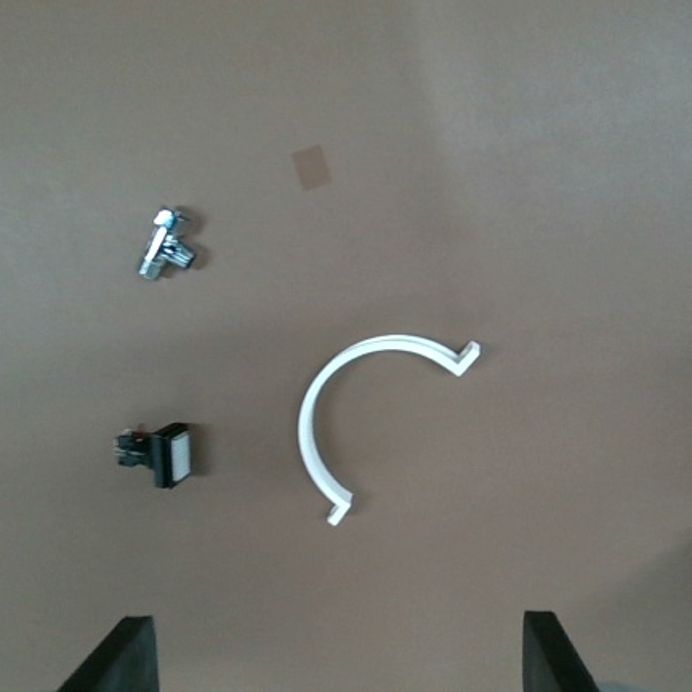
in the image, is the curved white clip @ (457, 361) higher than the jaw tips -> Yes.
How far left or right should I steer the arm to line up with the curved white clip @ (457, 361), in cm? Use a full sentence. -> The lateral offset of the curved white clip @ (457, 361) from the gripper fingertips is 7.1 centimetres right.
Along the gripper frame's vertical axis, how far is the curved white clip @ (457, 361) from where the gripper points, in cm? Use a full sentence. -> The TCP, moving up or down in the tool frame to center on the curved white clip @ (457, 361), needs to go 5.7 centimetres up.
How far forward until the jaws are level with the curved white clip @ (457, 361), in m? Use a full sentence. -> The along-axis distance from the fingertips to the curved white clip @ (457, 361) works out to 0.344 metres.
